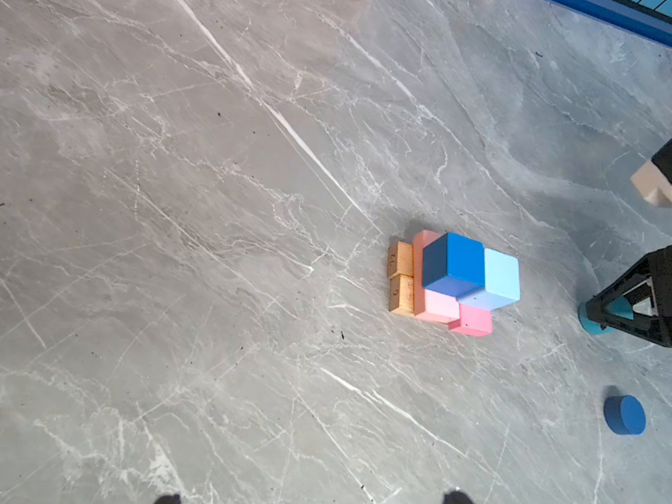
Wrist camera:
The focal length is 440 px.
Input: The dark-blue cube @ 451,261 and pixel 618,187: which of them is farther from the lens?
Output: pixel 618,187
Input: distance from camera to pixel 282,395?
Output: 277 mm
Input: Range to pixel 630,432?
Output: 373 mm
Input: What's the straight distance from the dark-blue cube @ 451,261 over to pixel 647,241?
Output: 335 mm
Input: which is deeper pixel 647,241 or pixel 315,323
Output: pixel 647,241
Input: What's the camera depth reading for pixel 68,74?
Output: 288 mm
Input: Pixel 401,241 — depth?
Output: 357 mm
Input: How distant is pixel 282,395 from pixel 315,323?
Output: 51 mm
